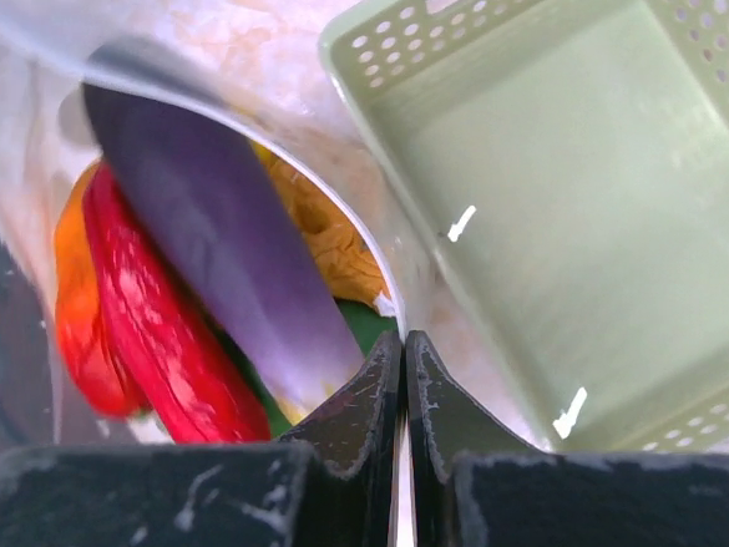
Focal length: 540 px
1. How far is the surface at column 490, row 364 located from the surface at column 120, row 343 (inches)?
Looks like 8.5 inches.
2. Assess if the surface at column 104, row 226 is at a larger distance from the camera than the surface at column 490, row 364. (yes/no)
No.
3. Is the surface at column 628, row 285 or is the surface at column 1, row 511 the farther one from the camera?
The surface at column 628, row 285 is further away.
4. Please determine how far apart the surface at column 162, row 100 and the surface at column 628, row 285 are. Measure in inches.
10.9 inches or so.
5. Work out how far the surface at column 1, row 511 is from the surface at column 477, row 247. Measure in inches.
About 12.7 inches, straight-line.
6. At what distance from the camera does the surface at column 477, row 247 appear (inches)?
Estimated at 13.4 inches.
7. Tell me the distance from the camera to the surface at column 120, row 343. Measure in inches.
Roughly 7.9 inches.
